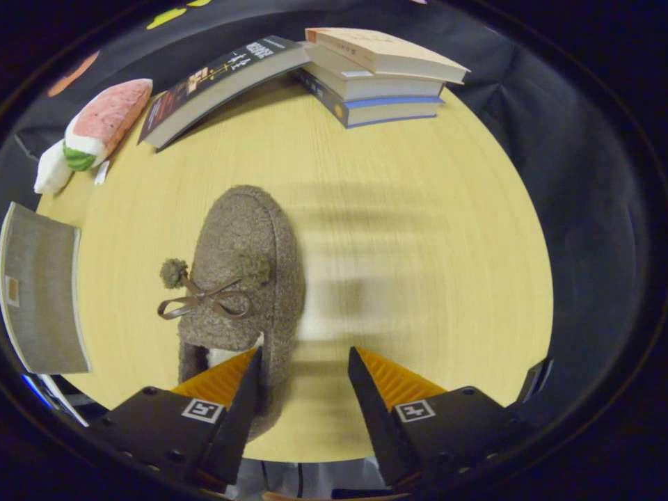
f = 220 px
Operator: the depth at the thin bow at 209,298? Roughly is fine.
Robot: about 122 millimetres
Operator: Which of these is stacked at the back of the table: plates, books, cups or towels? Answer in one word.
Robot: Books
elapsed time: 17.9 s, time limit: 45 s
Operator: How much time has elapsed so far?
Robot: So far, 17.9 seconds have elapsed.
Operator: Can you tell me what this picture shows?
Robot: A two-fingered gripper reaches over a light wooden table holding a brown slipper with a bow, with some books and a watermelon-patterned plush item around the far edge.
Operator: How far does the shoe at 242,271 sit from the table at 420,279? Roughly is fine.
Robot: about 145 millimetres
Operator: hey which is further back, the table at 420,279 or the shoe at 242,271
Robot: the table
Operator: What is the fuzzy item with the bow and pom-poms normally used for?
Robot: It is worn on a foot to keep it warm and comfortable.
